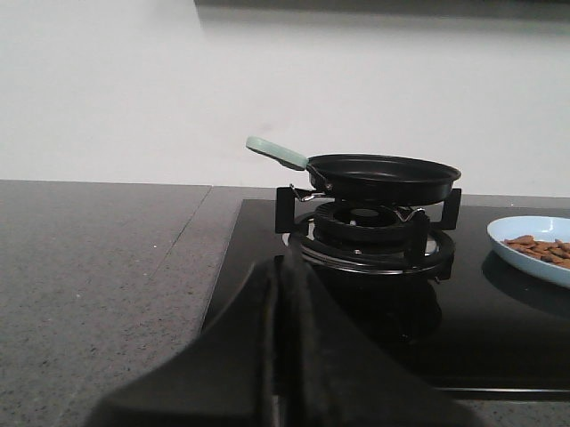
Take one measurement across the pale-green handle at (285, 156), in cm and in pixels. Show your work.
Physical size: about 6.5 cm
Endpoints: (246, 140), (307, 166)
Size in pixels = sqrt((307 - 246)^2 + (166 - 140)^2) = 66 px
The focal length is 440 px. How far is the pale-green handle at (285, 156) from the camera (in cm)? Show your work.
Distance from the camera = focal length * physical size / size in pixels = 440 * 6.5 / 66 = 43.3 cm
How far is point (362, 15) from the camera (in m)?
0.674
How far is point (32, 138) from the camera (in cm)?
71.8
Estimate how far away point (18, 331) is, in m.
0.309
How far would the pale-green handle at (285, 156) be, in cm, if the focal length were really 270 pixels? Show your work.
Distance from the camera = focal length * physical size / size in pixels = 270 * 6.5 / 66 = 26.6 cm
